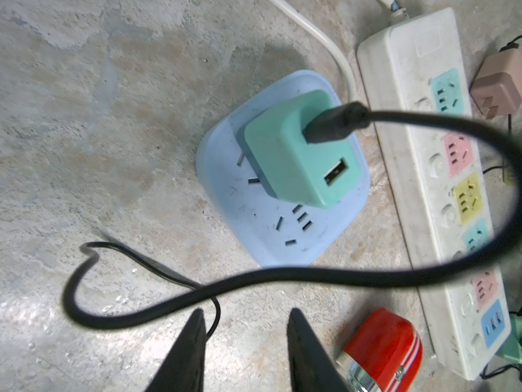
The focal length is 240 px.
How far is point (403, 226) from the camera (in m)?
0.216
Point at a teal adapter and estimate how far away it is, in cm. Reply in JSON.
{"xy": [307, 173], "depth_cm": 9.0}
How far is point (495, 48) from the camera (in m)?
0.264
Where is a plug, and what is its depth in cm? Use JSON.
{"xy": [500, 83], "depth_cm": 22.7}
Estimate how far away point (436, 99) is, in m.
0.187
